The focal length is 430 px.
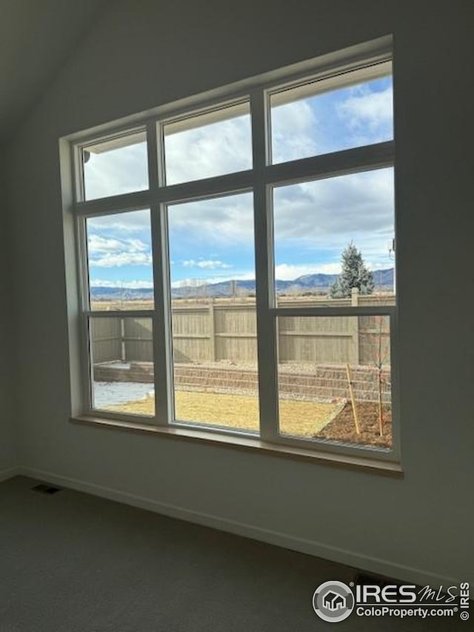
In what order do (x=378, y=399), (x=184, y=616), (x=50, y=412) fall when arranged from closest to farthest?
(x=184, y=616)
(x=378, y=399)
(x=50, y=412)

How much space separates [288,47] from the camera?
2.29m

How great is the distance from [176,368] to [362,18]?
2.23m

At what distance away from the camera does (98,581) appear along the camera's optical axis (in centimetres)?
217

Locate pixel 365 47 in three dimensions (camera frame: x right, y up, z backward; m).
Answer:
(0.63, 1.32, -2.14)

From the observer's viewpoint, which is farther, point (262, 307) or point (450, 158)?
point (262, 307)

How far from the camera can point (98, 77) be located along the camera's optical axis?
2.94m

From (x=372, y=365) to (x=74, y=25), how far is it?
289 centimetres

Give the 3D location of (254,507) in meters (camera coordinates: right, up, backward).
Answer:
(0.10, -1.12, -2.53)

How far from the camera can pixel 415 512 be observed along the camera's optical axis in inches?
82.0

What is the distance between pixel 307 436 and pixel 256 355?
1.80 feet

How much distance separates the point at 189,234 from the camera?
2.85m

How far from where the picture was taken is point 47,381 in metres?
3.42

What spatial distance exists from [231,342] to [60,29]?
2.33 m

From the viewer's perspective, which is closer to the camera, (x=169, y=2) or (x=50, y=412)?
(x=169, y=2)

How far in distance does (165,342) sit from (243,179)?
46.1 inches

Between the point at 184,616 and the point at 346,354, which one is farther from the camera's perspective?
the point at 346,354

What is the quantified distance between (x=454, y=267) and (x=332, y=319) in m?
0.67

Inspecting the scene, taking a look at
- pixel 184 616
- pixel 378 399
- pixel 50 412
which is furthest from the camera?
pixel 50 412

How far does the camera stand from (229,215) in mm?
2691

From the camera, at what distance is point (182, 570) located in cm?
224

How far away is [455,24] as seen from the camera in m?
1.88

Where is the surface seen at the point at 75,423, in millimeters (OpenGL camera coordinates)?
(-1214, -805, -3256)
